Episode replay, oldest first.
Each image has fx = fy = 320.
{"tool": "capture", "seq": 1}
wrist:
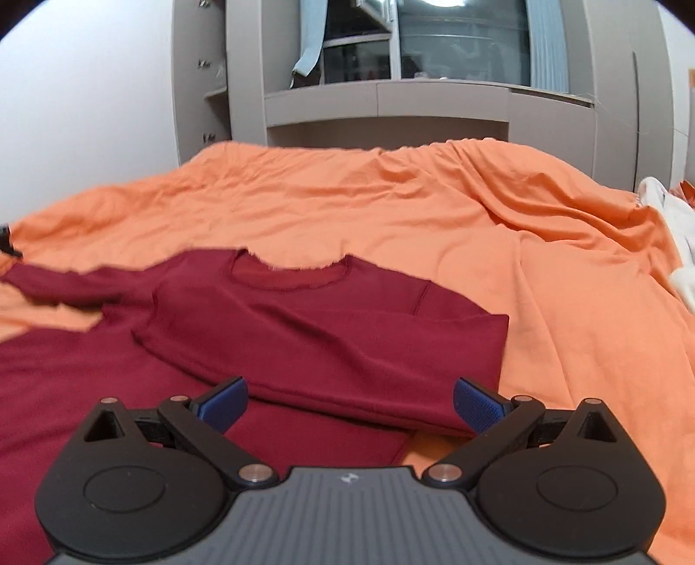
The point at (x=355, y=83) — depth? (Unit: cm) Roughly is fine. 142
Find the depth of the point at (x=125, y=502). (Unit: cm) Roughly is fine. 4
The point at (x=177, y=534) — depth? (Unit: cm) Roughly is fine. 4
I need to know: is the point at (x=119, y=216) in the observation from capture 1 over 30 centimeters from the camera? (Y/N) Y
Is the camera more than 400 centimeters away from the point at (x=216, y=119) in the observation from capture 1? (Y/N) N
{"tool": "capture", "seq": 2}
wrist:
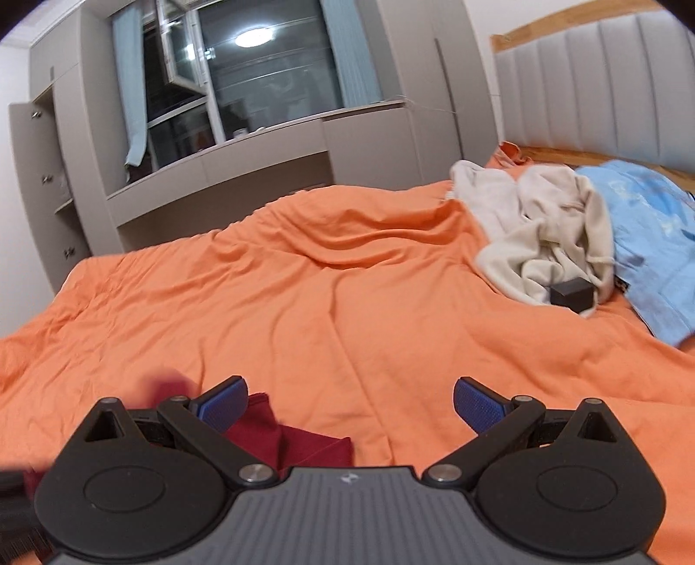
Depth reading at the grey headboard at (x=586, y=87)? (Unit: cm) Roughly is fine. 60
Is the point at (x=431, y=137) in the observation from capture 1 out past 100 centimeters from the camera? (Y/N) Y
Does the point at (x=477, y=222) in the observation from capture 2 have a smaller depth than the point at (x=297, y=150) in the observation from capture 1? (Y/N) Y
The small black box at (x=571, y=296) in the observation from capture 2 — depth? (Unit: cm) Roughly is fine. 38
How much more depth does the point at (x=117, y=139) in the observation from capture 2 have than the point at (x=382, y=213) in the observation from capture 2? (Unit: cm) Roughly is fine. 83
